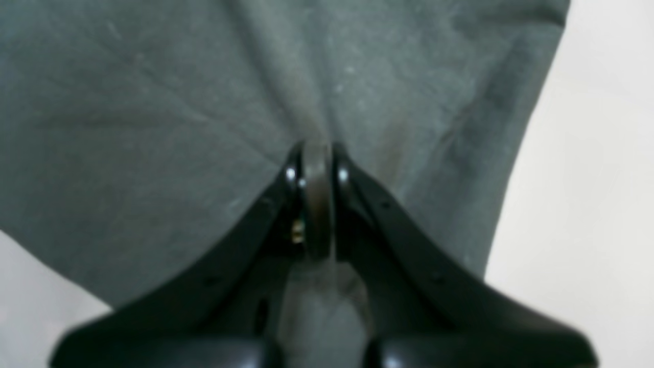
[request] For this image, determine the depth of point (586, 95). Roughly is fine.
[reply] ~12 centimeters.
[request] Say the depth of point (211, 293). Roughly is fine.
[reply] ~5 centimeters.
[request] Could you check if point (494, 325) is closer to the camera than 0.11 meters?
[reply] Yes.
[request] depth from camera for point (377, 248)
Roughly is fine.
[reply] ~8 centimeters.
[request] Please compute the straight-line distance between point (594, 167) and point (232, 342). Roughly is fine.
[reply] ~16 centimeters.
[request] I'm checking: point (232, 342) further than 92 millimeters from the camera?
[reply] No.
